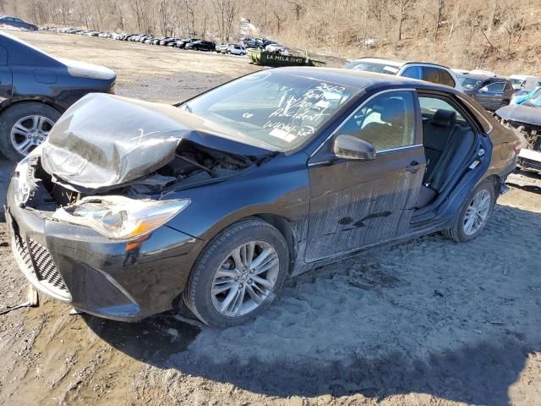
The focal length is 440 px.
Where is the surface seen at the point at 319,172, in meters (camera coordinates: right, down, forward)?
(0.35, -0.21, 3.13)

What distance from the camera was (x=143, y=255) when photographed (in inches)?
96.2

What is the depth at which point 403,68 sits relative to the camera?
9391 millimetres

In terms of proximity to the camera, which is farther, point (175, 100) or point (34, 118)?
point (175, 100)

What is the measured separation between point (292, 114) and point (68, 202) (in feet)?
5.74

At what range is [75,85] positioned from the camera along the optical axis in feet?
19.1

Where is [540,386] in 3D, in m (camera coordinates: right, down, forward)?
(1.77, 1.21, 2.88)

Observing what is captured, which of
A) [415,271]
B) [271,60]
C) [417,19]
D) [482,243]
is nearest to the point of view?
[415,271]

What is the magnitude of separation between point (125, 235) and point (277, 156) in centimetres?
114

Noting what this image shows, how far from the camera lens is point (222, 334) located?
294cm

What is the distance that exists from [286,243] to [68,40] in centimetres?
4295

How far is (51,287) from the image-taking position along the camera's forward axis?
105 inches

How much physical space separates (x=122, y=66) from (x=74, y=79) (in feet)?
56.6

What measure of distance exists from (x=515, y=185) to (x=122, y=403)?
708 centimetres

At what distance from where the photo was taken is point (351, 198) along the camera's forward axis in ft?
11.0

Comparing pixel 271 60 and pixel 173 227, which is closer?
pixel 173 227

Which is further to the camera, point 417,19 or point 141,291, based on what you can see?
point 417,19

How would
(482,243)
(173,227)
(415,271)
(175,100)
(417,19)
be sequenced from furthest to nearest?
1. (417,19)
2. (175,100)
3. (482,243)
4. (415,271)
5. (173,227)

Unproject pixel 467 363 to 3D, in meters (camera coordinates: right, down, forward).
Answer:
(1.35, 1.09, 3.00)

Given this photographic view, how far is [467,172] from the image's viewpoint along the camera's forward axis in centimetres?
458

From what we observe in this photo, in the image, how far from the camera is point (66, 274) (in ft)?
8.22

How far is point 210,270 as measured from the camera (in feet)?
8.89

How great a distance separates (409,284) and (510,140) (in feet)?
7.63
